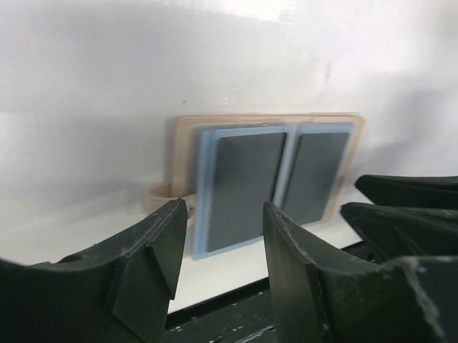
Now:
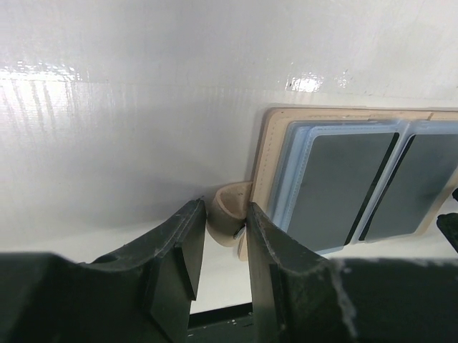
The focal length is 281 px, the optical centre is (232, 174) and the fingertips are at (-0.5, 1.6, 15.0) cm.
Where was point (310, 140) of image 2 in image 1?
[216, 141]
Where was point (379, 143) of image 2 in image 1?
[273, 142]
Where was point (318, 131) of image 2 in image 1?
[221, 134]
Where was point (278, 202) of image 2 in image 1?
[196, 199]
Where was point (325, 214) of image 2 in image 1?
[240, 207]
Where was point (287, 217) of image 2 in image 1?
[207, 213]
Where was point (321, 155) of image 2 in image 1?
[227, 154]
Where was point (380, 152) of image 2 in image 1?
[275, 149]
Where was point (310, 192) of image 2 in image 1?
[223, 188]
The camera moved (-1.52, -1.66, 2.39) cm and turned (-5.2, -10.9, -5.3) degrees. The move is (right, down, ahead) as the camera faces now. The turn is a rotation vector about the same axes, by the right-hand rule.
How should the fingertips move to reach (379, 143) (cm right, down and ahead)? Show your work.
Match in image 1: (273, 142)
Lens distortion: small
With the camera's turn undone = (273, 142) rotated by (5.2, 10.9, 5.3) degrees = (335, 120)
Parallax in x = 335 - 379 = -44 px
Pixels from centre = 335 - 232 = 103 px
Depth = (focal length × move right - pixels from centre × move ahead) / parallax = (281 × (-1.52) - 103 × 2.39) / (-44) = (-427.12 - 246.17) / (-44) = -673.29 / (-44) = 15.3 cm
Right of the camera = (x - centre x) × depth / focal length = (379 - 232) × 15.3 / 281 = 8.0 cm
Down from the camera = (y - centre y) × depth / focal length = (143 - 174) × 15.3 / 281 = -1.7 cm
From the fingertips = (right, down, depth) - fingertips = (8.0, -1.7, 15.3) - (-0.5, 1.6, 15.0) = (8.5, -3.3, 0.3) cm
Is that point where the fingertips would close? no
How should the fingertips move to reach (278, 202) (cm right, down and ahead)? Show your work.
Match in image 1: (196, 199)
Lens distortion: small
With the camera's turn undone = (196, 199) rotated by (5.2, 10.9, 5.3) degrees = (249, 172)
Parallax in y = 172 - 202 = -30 px
Pixels from centre = 172 - 174 = -2 px
Depth = (focal length × move down - pixels from centre × move ahead) / parallax = (281 × (-1.66) - (-2) × 2.39) / (-30) = (-466.46 - (-4.78)) / (-30) = -461.68 / (-30) = 15.4 cm
Right of the camera = (x - centre x) × depth / focal length = (278 - 232) × 15.4 / 281 = 2.5 cm
Down from the camera = (y - centre y) × depth / focal length = (202 - 174) × 15.4 / 281 = 1.5 cm
From the fingertips = (right, down, depth) - fingertips = (2.5, 1.5, 15.4) - (-0.5, 1.6, 15.0) = (3.0, -0.1, 0.4) cm
Is that point where the fingertips would close? maybe
